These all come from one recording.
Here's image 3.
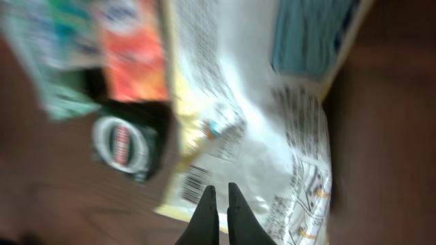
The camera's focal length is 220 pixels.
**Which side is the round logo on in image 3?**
left

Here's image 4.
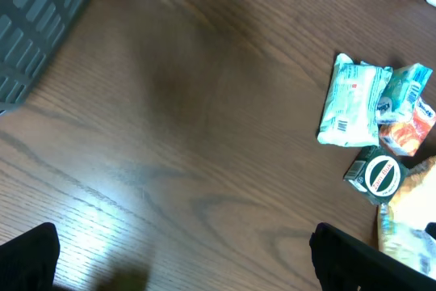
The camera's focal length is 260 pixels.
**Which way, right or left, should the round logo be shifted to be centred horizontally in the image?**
left

